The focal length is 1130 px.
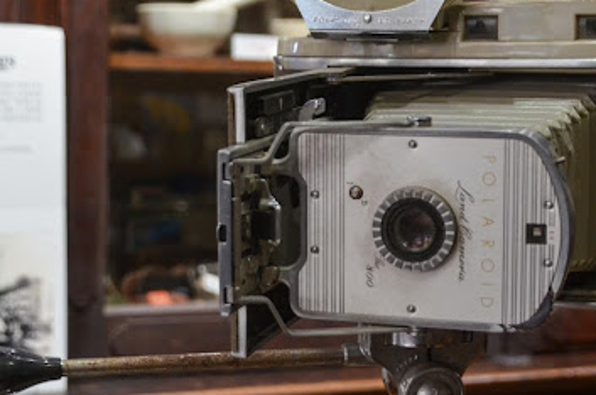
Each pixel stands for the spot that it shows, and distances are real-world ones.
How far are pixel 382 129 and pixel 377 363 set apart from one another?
0.15 metres

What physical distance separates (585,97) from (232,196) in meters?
0.26

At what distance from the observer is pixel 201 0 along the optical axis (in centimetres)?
145

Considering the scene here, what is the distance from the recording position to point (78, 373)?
61 centimetres

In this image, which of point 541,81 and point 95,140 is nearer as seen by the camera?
point 541,81

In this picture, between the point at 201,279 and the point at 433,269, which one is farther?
the point at 201,279

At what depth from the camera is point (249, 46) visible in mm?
1453

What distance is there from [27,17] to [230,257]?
0.75 metres

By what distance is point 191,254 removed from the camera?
147cm

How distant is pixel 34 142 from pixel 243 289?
660 millimetres

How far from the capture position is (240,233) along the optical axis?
646 millimetres

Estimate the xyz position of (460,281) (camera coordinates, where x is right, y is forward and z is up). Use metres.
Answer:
(0.09, 0.63, -0.05)

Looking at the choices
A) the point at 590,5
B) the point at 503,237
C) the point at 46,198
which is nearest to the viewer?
the point at 503,237

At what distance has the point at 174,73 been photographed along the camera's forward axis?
140 centimetres

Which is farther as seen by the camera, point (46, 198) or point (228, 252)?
point (46, 198)

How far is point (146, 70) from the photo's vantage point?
4.52 feet

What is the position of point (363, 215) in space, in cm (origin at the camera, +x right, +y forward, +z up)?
(4, 65, -1)

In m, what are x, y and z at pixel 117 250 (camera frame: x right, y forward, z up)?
(-0.22, 1.38, -0.06)

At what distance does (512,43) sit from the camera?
0.74 metres

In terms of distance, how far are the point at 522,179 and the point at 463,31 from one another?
0.57 feet

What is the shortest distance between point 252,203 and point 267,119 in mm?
65

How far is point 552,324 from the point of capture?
4.89 ft

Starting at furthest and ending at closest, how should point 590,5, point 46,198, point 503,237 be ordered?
point 46,198 > point 590,5 > point 503,237
